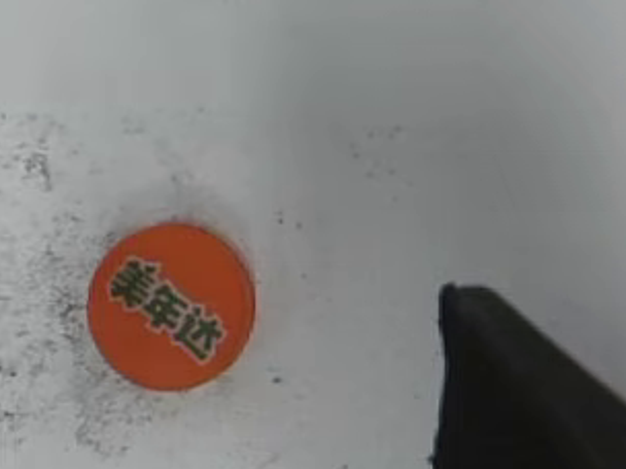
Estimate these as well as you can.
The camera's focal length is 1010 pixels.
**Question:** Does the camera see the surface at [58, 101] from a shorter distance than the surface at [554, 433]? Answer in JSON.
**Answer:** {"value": false}

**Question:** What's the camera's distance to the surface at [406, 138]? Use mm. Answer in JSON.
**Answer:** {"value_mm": 184}

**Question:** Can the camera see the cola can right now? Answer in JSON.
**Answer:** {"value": false}

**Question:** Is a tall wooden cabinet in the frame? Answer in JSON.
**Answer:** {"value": false}

